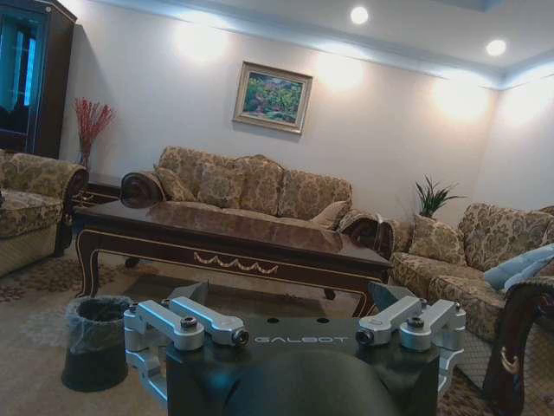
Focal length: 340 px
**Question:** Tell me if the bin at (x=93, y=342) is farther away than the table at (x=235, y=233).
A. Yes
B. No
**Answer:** B

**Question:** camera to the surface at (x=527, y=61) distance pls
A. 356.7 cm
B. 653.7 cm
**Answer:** A

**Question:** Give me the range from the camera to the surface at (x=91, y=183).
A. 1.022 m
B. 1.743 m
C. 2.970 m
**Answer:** C

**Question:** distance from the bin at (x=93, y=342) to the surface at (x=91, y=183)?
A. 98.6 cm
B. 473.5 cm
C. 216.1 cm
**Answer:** C

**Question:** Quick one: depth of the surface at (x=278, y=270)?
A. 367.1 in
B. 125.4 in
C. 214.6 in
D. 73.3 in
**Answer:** D

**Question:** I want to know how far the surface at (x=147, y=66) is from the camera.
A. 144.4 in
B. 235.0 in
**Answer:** A

